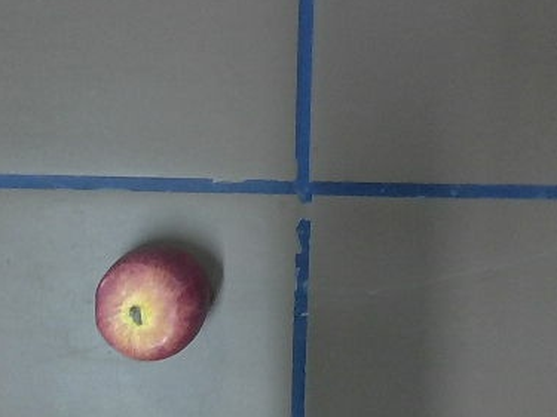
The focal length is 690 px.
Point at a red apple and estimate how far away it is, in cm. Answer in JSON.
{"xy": [153, 296], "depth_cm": 42.9}
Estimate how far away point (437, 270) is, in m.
0.48
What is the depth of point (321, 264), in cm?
48.5
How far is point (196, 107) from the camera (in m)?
0.47
